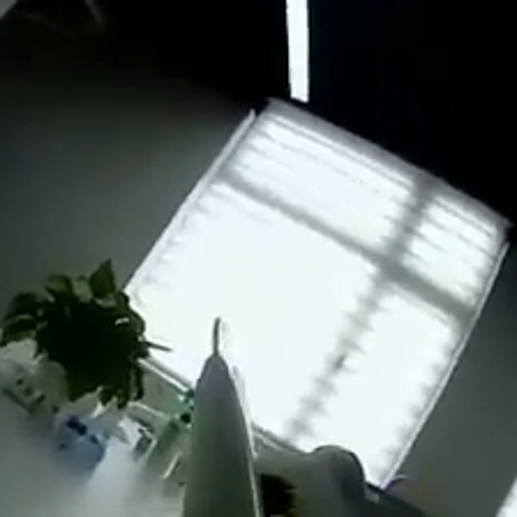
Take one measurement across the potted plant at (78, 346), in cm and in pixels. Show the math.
Real size ~ 34.0 cm
Endpoints: (44, 285), (113, 407)
Size in the image = sqrt((113 - 44)**2 + (407 - 285)**2) = 140 px
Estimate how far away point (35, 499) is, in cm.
63.8
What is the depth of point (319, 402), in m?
2.371
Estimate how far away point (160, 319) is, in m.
2.569
